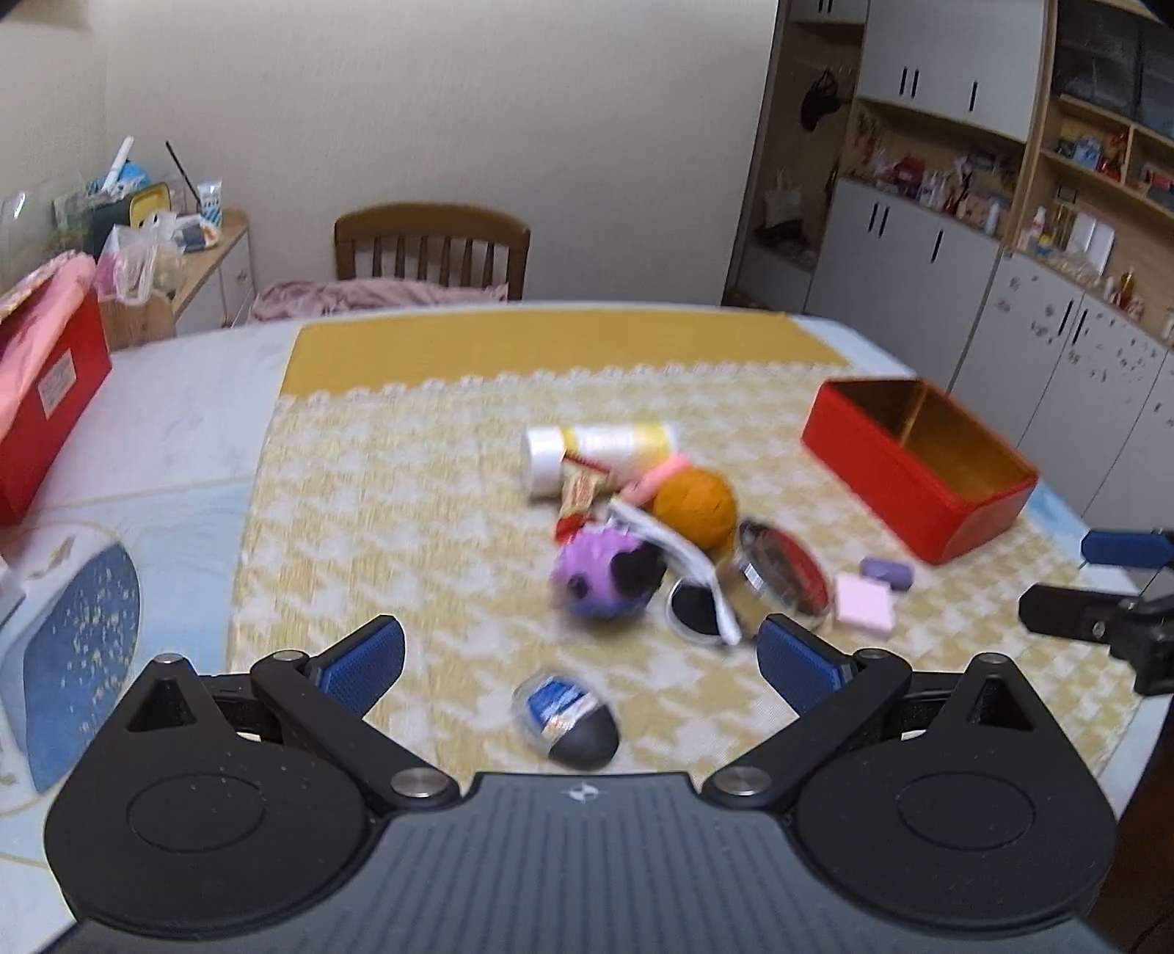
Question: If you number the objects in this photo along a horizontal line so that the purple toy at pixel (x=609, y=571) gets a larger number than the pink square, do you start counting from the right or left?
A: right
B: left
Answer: A

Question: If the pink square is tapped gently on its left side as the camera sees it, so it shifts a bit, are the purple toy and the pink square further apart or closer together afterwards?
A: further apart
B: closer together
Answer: A

